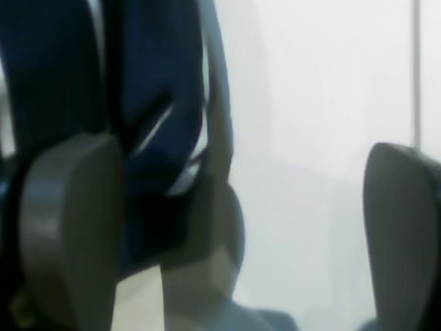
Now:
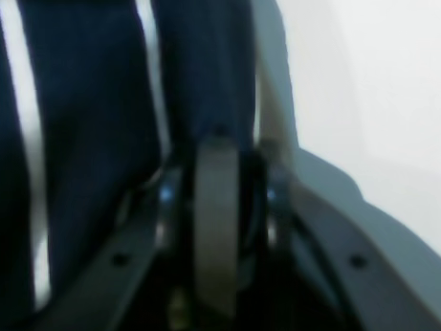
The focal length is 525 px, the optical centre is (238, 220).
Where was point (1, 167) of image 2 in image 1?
out of view
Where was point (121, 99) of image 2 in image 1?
[84, 65]
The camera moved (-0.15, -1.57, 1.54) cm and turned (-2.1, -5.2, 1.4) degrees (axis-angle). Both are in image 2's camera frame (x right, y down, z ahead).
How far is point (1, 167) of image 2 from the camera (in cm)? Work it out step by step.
Same point in image 1: out of view, so can't triangulate
Depth by eye ≈ 11.1 cm
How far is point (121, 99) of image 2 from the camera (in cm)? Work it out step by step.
Same point in image 1: (84, 65)
Lens distortion: small
With the camera's turn undone = (84, 65) rotated by (2.1, 5.2, -1.4) degrees = (129, 51)
Shift in y = 51 - 99 = -48 px
Pixels from centre = 51 - 220 = -169 px
Depth = (focal length × move down - pixels from centre × move ahead) / shift = (525 × (-1.57) - (-169) × 1.54) / (-48) = (-824.25 - (-260.26)) / (-48) = -563.99 / (-48) = 11.7 cm
